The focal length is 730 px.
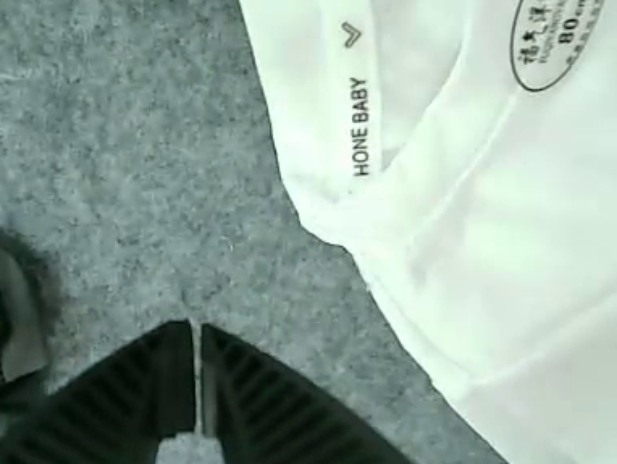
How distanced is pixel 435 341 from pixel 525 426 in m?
0.041

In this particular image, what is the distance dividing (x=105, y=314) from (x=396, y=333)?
0.276ft

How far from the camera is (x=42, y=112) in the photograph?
18.0cm

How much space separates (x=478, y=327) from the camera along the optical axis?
0.702 feet

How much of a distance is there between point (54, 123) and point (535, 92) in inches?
4.79

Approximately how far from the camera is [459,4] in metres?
0.178

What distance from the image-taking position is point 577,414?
229 mm

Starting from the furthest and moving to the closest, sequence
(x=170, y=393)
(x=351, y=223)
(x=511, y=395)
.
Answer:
(x=511, y=395)
(x=351, y=223)
(x=170, y=393)

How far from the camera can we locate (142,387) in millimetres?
112

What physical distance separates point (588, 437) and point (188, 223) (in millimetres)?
137

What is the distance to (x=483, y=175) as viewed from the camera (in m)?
0.196

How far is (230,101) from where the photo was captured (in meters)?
0.184

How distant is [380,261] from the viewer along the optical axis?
0.668 feet

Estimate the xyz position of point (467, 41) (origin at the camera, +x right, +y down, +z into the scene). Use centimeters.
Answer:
(3.8, -4.6, 18.1)

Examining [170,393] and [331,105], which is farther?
[331,105]

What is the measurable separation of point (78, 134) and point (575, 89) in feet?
0.413

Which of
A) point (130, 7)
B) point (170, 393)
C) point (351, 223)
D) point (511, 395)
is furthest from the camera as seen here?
point (511, 395)

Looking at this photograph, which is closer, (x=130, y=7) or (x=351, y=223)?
(x=130, y=7)

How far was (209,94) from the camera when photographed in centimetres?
18.3

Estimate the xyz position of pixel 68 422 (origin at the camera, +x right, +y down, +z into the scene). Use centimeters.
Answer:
(-3.4, 2.7, 10.1)

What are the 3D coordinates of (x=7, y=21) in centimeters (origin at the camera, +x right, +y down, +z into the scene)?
(-7.3, -5.1, 17.1)

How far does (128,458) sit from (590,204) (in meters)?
0.149
